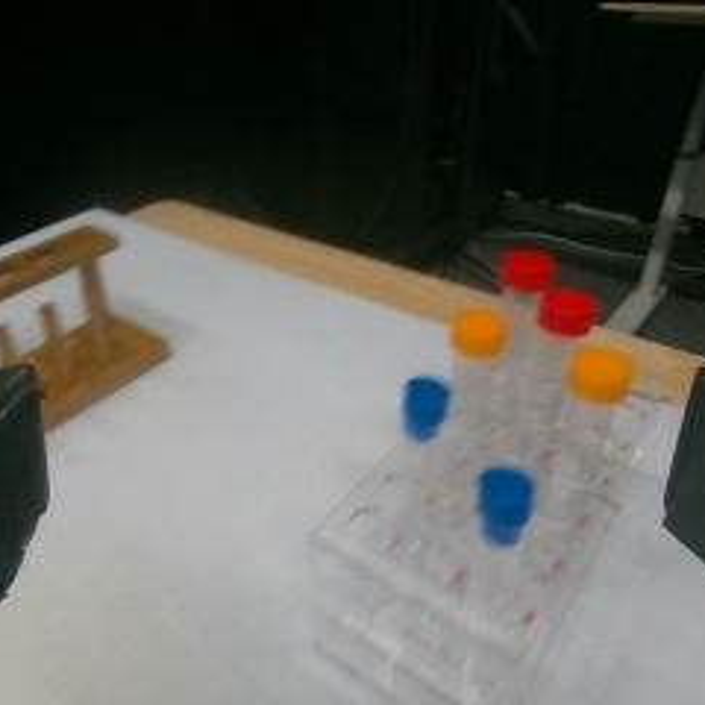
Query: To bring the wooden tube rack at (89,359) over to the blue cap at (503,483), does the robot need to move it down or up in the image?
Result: down
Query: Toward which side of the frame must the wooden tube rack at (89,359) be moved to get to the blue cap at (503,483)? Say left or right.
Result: right
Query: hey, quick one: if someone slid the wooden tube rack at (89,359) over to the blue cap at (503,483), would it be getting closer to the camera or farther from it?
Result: closer
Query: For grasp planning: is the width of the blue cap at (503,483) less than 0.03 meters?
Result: Yes.
